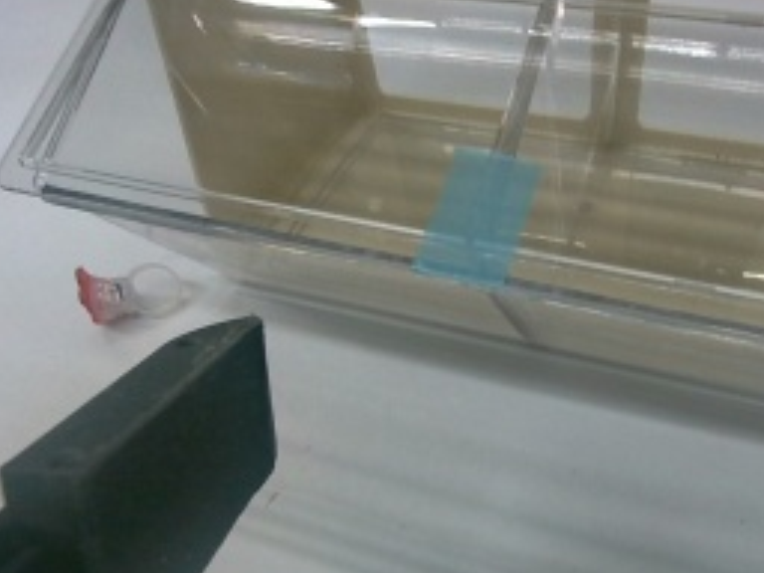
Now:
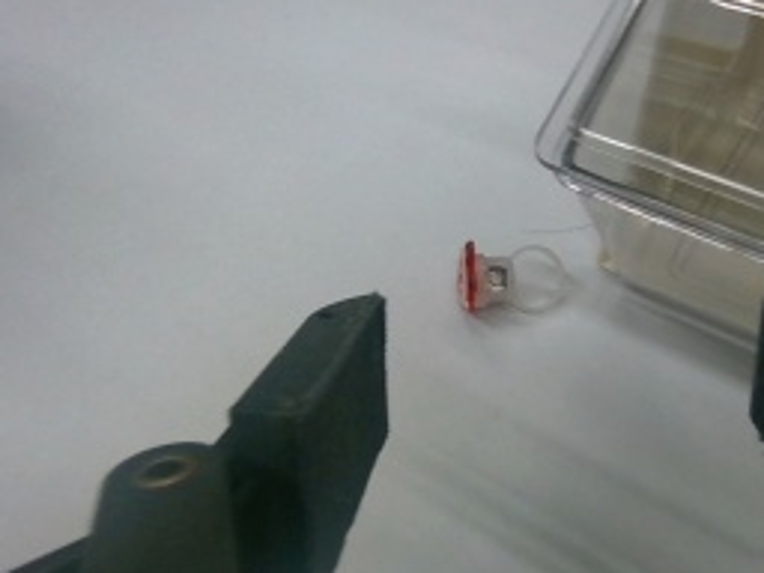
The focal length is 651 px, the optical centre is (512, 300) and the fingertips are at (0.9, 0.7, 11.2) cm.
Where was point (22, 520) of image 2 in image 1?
out of view
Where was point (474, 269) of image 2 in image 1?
[88, 289]
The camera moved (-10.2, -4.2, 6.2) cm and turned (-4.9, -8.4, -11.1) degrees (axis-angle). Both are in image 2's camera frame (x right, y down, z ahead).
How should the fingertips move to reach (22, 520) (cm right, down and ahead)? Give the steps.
Match in image 1: out of view, so can't triangulate
Depth ≈ 16.8 cm
Right of the camera ≈ -12.8 cm
Down from the camera ≈ 5.8 cm
From the fingertips = (right, down, depth) − fingertips = (-12.8, 5.8, 16.8) − (0.9, 0.7, 11.2) = (-13.7, 5.1, 5.6) cm
Between the fingers? no
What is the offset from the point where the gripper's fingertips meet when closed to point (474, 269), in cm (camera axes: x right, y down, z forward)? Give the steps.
Match in image 1: (88, 289)
Lens distortion: small
Without the rotation = (88, 289) rotated by (4.9, 8.4, 11.1) degrees = (223, 169)
Shift in x = 223 − 474 = -251 px
Pixels from centre = 223 − 512 = -289 px
Depth = (focal length × move right − pixels from centre × move ahead) ÷ shift = (651 × (-10.2) − (-289) × 6.2) ÷ (-251) = (-6640.2 − (-1791.8)) ÷ (-251) = -4848.4 ÷ (-251) = 19.3 cm
Right of the camera = (x − centre x) × depth ÷ focal length = (474 − 512) × 19.3 ÷ 651 = -1.1 cm
Down from the camera = (y − centre y) × depth ÷ focal length = (269 − 300) × 19.3 ÷ 651 = -0.9 cm
From the fingertips = (right, down, depth) − fingertips = (-1.1, -0.9, 19.3) − (0.9, 0.7, 11.2) = (-2.0, -1.6, 8.1) cm
Between the fingers? no
